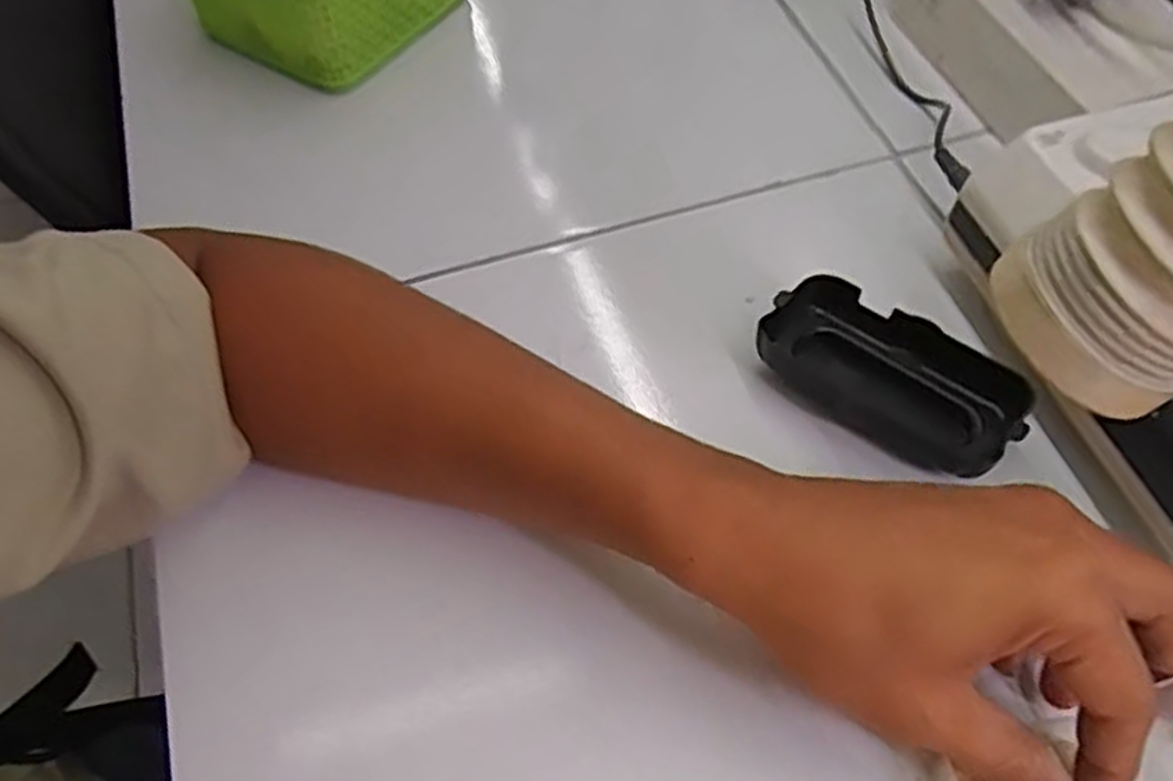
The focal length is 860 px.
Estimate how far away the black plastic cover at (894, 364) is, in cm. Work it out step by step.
Opposite edges: (774, 300), (1019, 441)
Actual size ≈ 12.2 cm
Size in the image = √((1019 - 774)² + (441 - 300)²) = 283 px
Distance = focal length · actual size / size in the image = 860 · 12.2 / 283 = 37.1 cm
